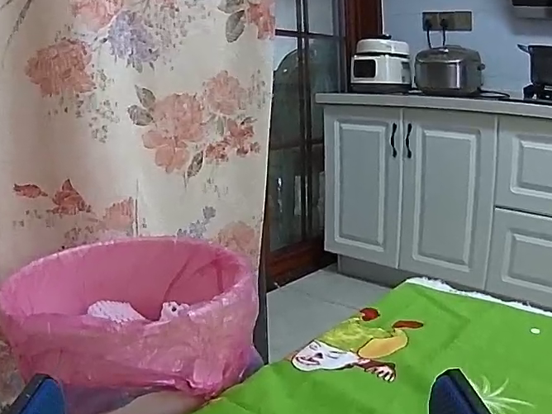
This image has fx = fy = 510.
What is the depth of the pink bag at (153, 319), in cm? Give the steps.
Actual size ≈ 20.8 cm
Edges: (9, 342), (258, 303)
Apparent size = √((258 - 9)² + (342 - 303)²) = 252 px
Distance from the camera = focal length × actual size / apparent size = 510 × 20.8 / 252 = 42.1 cm
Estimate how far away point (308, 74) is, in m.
2.296
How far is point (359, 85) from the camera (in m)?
2.061
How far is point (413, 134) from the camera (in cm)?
181.5
